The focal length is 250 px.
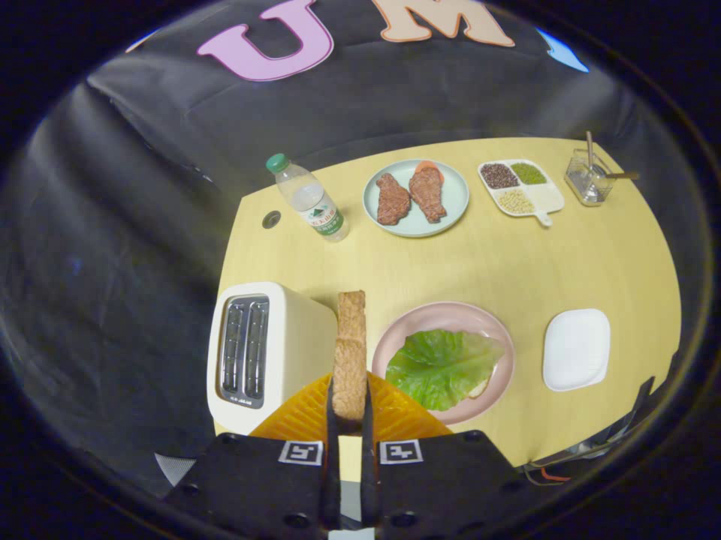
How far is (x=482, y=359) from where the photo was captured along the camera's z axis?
29.0 cm

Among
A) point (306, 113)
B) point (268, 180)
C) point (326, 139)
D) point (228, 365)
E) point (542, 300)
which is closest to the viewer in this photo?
point (228, 365)

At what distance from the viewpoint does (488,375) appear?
281mm

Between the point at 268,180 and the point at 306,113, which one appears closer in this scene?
the point at 306,113

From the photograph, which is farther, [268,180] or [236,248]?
[268,180]

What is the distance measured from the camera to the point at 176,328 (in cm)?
58.1

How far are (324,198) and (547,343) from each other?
0.446 m

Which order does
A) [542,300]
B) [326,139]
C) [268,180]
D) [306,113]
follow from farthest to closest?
[268,180]
[326,139]
[306,113]
[542,300]

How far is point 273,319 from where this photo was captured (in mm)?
257

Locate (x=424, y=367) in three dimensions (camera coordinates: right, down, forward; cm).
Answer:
(9.0, 15.4, 30.7)

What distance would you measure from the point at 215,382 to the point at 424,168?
0.573m

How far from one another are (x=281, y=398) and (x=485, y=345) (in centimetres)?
27.4

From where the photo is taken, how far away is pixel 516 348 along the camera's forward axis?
0.985ft

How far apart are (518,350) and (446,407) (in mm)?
146

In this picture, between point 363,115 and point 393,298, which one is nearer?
point 393,298

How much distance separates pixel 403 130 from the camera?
1.997 feet

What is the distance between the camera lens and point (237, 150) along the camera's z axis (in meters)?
0.601

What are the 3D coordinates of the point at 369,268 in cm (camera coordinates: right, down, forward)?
(1.6, -0.3, 44.3)

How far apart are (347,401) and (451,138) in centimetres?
80.2

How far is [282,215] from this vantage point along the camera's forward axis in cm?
59.7

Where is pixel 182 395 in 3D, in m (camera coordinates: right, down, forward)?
(-0.563, 0.449, 0.521)

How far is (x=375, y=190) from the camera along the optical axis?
0.504m

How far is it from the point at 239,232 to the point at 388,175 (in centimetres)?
44.2
